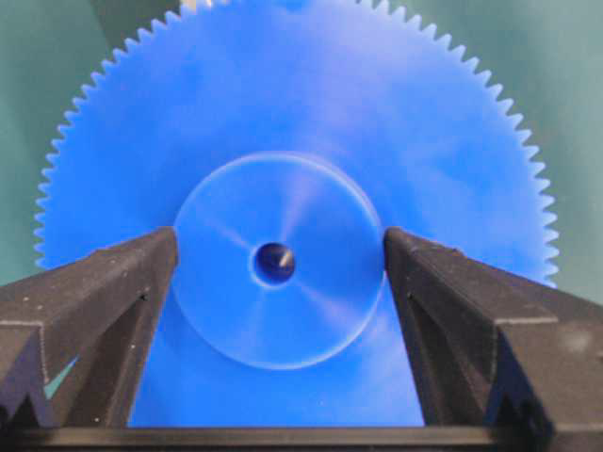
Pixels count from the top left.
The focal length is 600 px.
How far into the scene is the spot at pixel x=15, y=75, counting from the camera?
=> 274 millimeters.
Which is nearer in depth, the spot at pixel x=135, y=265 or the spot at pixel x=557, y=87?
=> The spot at pixel x=135, y=265.
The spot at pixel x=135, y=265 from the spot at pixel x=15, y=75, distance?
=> 178 millimeters.
